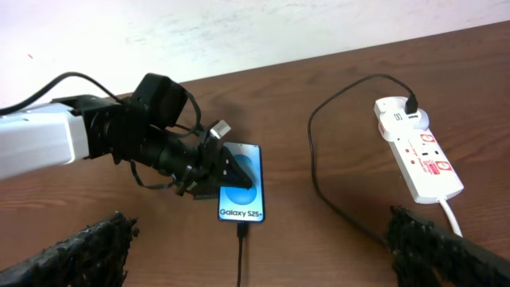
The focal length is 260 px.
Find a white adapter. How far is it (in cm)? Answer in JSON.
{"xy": [434, 184], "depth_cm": 36.5}
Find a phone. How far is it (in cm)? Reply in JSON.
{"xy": [241, 200], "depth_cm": 42.7}
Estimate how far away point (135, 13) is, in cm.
56.9
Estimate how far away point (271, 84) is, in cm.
62.6
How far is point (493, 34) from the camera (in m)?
0.551
